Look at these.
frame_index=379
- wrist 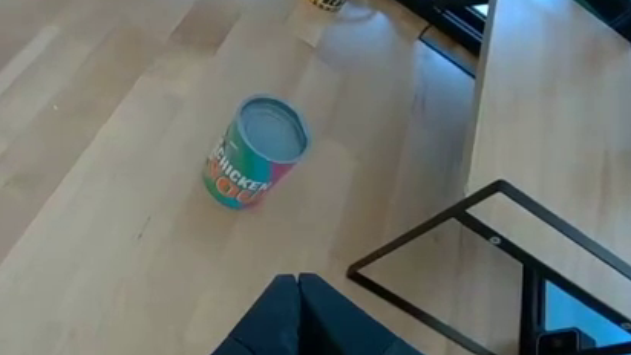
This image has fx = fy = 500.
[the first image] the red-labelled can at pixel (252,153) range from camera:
38.0 cm
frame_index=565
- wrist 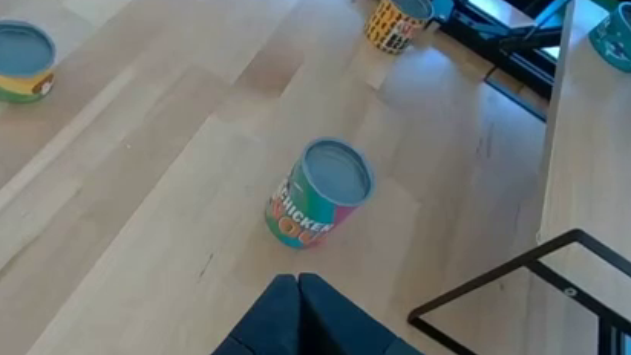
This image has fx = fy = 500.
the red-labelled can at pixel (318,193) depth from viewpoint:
38.5 cm
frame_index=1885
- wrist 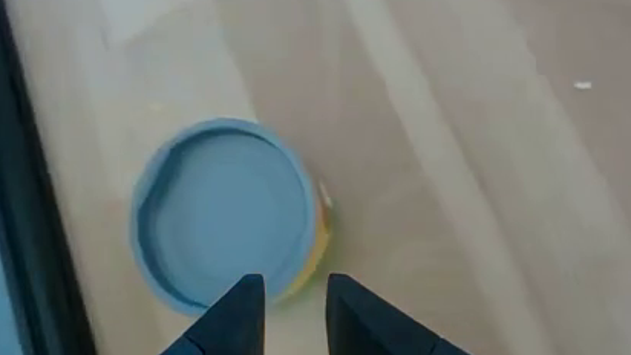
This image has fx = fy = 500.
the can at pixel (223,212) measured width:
6.3 cm
